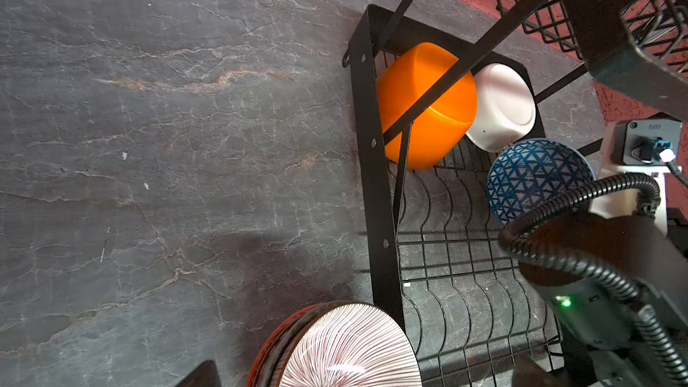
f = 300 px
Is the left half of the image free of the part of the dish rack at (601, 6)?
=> Yes.
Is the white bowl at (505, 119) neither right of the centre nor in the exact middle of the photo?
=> No.
